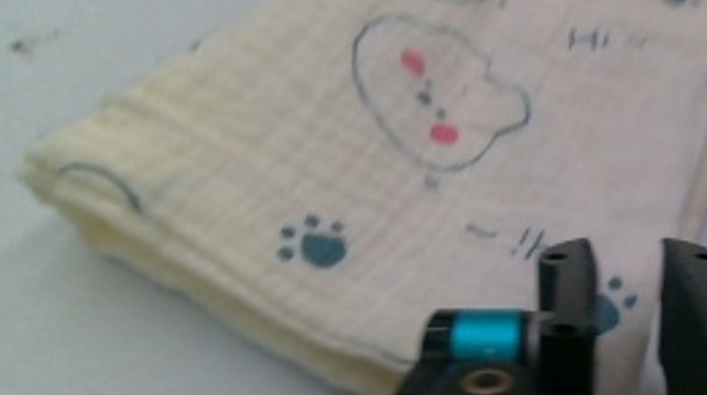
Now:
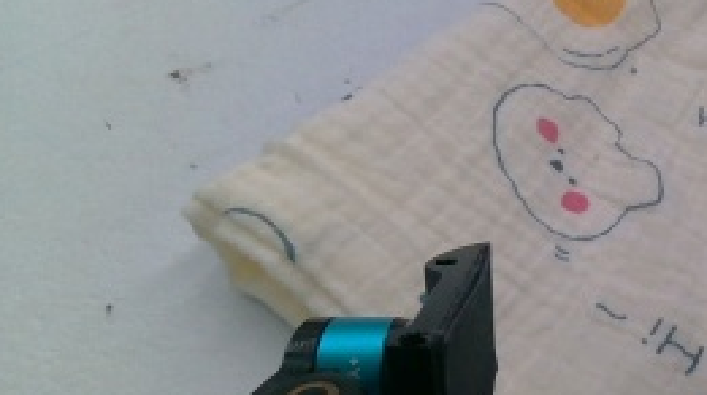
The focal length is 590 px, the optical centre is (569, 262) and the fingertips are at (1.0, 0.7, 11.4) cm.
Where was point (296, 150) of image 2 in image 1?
[138, 101]
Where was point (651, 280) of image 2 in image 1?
[521, 196]
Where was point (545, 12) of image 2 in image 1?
out of view
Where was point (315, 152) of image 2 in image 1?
[159, 102]
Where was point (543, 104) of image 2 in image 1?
[407, 36]
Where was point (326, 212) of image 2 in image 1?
[172, 159]
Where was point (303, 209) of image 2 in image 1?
[146, 159]
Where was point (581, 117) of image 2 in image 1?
[448, 51]
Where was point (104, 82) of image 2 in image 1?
out of view
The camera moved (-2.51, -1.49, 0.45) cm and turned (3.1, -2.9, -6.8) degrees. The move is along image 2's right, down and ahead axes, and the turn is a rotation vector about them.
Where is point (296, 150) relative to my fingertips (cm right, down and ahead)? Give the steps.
Match in image 1: (138, 101)
Lens distortion: small
Corrected for the turn = (138, 101) rotated by (-3.1, 2.9, 6.8) degrees = (207, 94)
Parallax in x = 207 − 296 = -89 px
Pixels from centre = 207 − 569 = -362 px
Depth = (focal length × move right − pixels from centre × move ahead) ÷ parallax = (590 × (-2.51) − (-362) × 0.45) ÷ (-89) = (-1480.9 − (-162.9)) ÷ (-89) = -1318 ÷ (-89) = 14.8 cm
Right of the camera = (x − centre x) × depth ÷ focal length = (296 − 569) × 14.8 ÷ 590 = -6.8 cm
Down from the camera = (y − centre y) × depth ÷ focal length = (150 − 262) × 14.8 ÷ 590 = -2.8 cm
Offset = (right, down, depth) − fingertips = (-6.8, -2.8, 14.8) − (1.0, 0.7, 11.4) = (-7.8, -3.5, 3.4) cm
Would closing now pinch that exact spot? no
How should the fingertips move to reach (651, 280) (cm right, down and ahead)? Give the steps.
Match in image 1: (521, 196)
Lens distortion: small
Corrected for the turn = (521, 196) rotated by (-3.1, 2.9, 6.8) degrees = (557, 225)
Parallax in x = 557 − 651 = -94 px
Pixels from centre = 557 − 569 = -12 px
Depth = (focal length × move right − pixels from centre × move ahead) ÷ parallax = (590 × (-2.51) − (-12) × 0.45) ÷ (-94) = (-1480.9 − (-5.4)) ÷ (-94) = -1475.5 ÷ (-94) = 15.7 cm
Right of the camera = (x − centre x) × depth ÷ focal length = (651 − 569) × 15.7 ÷ 590 = 2.2 cm
Down from the camera = (y − centre y) × depth ÷ focal length = (280 − 262) × 15.7 ÷ 590 = 0.5 cm
Offset = (right, down, depth) − fingertips = (2.2, 0.5, 15.7) − (1.0, 0.7, 11.4) = (1.2, -0.2, 4.3) cm
Would closing now pinch that exact spot? no
